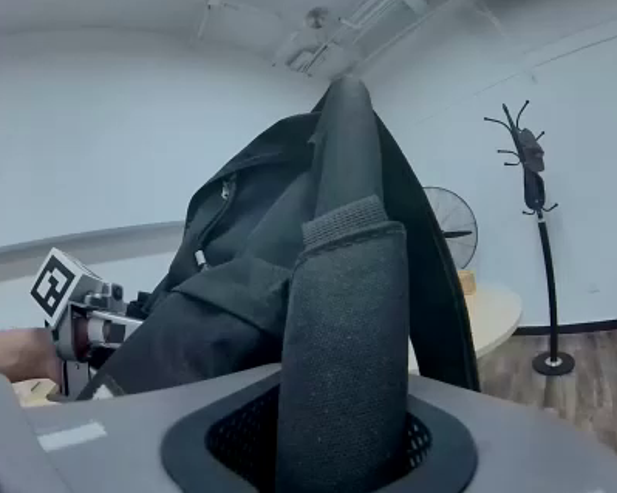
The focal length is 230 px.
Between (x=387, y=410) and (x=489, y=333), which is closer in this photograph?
(x=387, y=410)

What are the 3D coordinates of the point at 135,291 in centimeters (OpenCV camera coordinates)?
(-101.4, 25.6, 119.9)

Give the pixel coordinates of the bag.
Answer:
(297, 218)

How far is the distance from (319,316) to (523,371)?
1.97 meters

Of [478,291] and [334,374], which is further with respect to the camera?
[478,291]

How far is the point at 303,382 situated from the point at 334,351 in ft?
0.05

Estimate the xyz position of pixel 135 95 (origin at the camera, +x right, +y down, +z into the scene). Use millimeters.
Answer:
(-1207, -1032, 1257)

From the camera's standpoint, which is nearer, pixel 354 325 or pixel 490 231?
pixel 354 325

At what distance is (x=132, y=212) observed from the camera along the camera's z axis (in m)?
1.17

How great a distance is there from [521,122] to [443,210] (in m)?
1.01

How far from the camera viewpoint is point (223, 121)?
5.299ft

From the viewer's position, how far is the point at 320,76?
231.9cm

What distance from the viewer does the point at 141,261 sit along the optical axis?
1.25 metres

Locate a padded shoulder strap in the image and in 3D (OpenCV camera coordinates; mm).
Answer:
(336, 356), at (8, 34, 69)

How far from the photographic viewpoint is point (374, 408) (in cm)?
6.2

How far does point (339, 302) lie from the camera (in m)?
0.07

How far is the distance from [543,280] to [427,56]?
2341 millimetres

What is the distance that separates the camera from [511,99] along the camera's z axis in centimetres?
130.9

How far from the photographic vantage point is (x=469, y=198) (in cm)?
174.2
